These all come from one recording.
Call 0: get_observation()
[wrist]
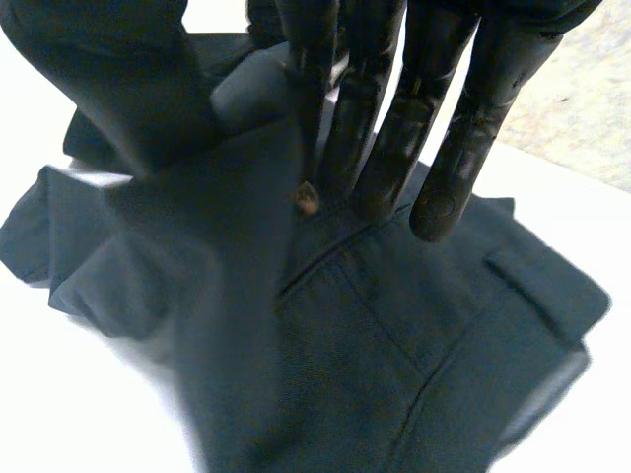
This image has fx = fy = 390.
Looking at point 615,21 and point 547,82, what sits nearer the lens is point 615,21.
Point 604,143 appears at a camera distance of 58.9 cm.
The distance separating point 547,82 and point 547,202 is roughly 26.7 cm.
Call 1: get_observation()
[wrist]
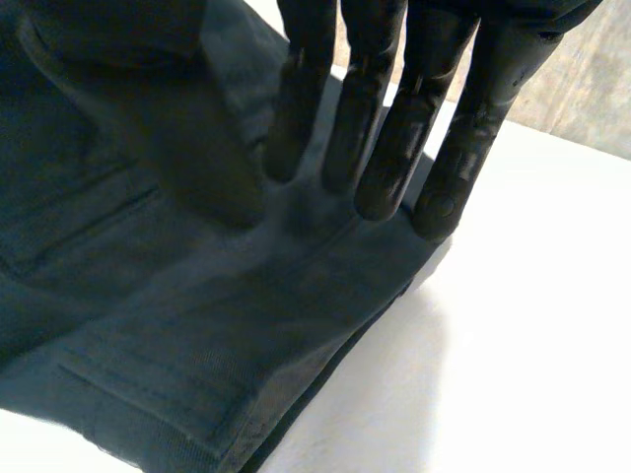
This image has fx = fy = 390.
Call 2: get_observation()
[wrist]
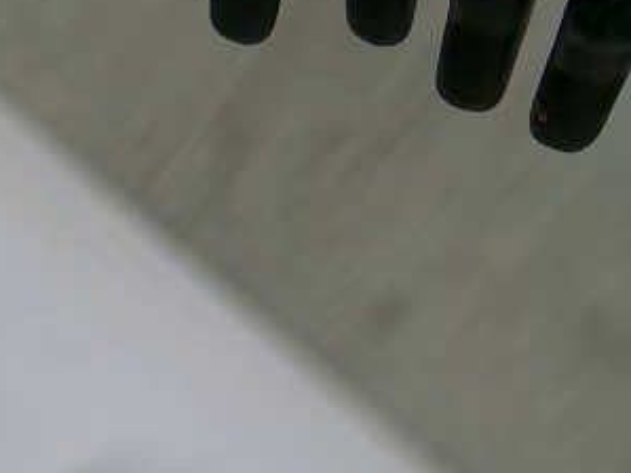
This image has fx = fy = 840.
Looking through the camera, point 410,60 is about 61.7 cm away.
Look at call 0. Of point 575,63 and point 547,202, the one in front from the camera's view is point 547,202.
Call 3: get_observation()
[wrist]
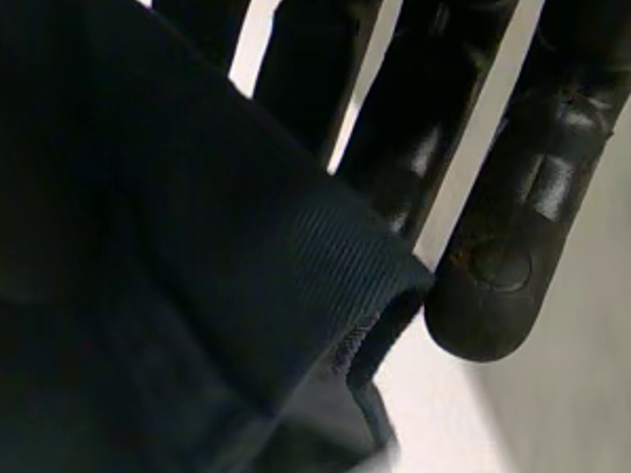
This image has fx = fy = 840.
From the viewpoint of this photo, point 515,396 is 66.9 cm away.
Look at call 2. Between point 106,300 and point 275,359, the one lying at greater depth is point 275,359.
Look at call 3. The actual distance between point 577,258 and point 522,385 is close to 10.7 cm.
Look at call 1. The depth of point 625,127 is 54.4 cm.
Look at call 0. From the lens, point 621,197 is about 54.5 cm away.
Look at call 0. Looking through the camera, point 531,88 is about 65.9 cm away.
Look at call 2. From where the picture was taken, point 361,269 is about 63.4 cm away.
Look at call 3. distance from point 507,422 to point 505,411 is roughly 1.0 cm
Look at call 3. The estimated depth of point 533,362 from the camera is 66.1 cm.
